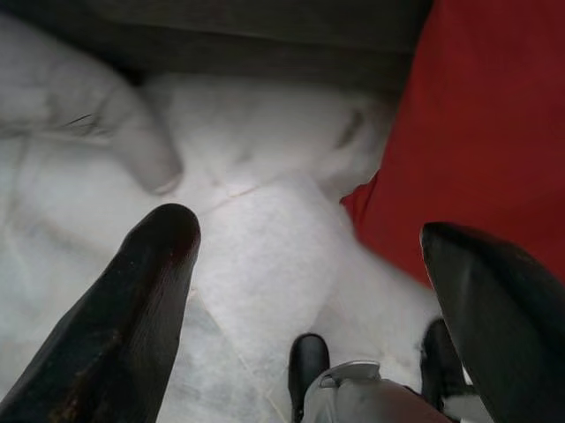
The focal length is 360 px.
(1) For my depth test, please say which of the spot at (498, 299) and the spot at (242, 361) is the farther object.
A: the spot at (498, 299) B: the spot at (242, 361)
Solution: B
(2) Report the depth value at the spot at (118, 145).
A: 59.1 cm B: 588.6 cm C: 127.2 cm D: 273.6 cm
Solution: A
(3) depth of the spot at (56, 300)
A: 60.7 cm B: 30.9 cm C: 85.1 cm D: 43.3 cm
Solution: A
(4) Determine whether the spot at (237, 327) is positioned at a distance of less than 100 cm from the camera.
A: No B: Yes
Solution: B
